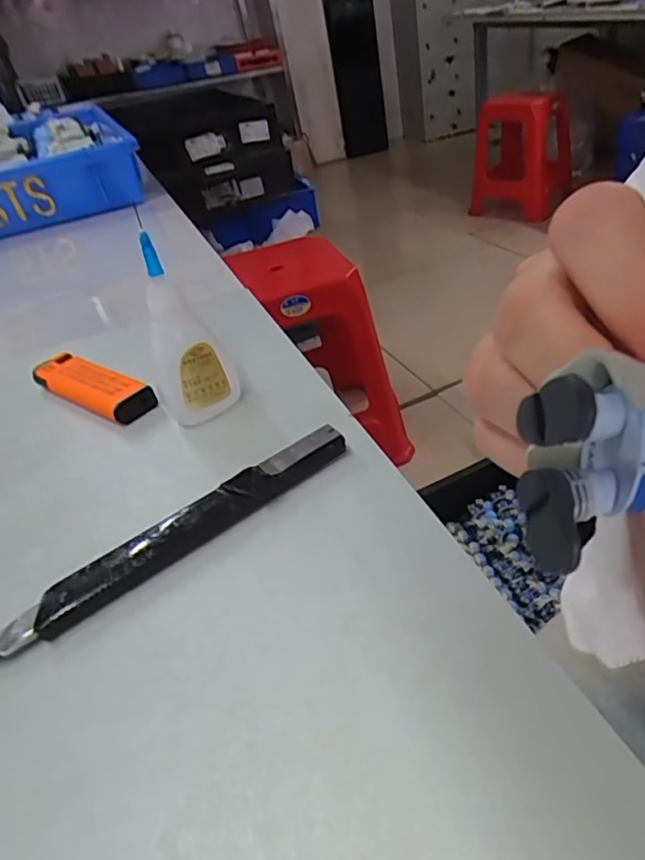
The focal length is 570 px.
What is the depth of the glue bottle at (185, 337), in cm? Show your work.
Endpoints: (138, 234), (239, 399)
Physical span ~ 8.6 cm
Span in pixels = sqrt((239 - 138)**2 + (399 - 234)**2) = 193 px
Depth = focal length * physical span / span in pixels = 570 * 8.6 / 193 = 25.4 cm
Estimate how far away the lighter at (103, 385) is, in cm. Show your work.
Endpoints: (38, 365), (150, 411)
Physical span ~ 6.3 cm
Span in pixels = sqrt((150 - 38)**2 + (411 - 365)**2) = 121 px
Depth = focal length * physical span / span in pixels = 570 * 6.3 / 121 = 29.7 cm
